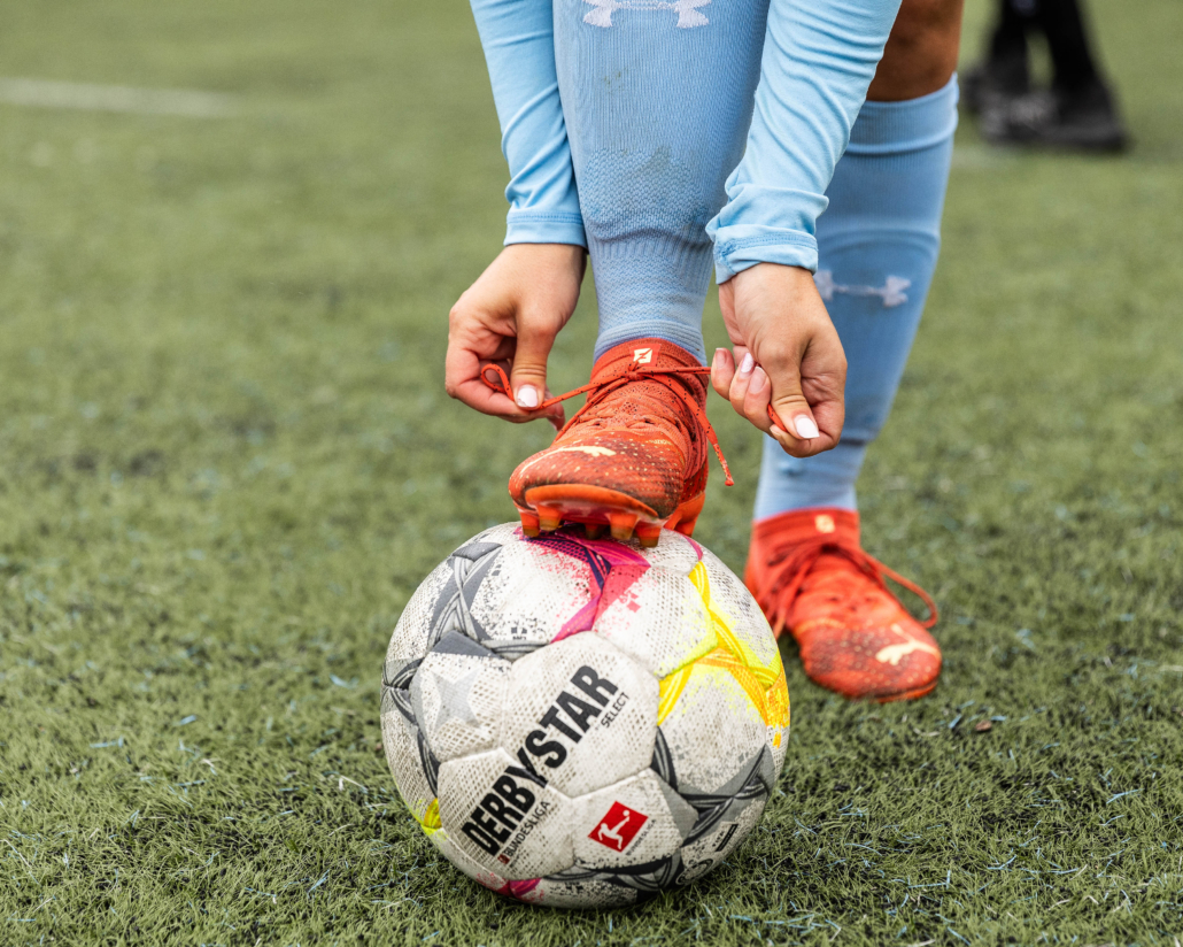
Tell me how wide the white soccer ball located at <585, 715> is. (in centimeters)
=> Roughly 22.2 centimeters.
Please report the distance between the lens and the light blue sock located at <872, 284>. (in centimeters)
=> 119.6 centimeters, roughly.
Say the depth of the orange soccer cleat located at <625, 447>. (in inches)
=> Approximately 37.2 inches.
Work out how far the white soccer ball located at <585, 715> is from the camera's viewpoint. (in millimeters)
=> Somewhere near 919 millimeters.
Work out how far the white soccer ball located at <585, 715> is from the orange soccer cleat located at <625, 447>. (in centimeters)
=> My estimate is 14.8 centimeters.
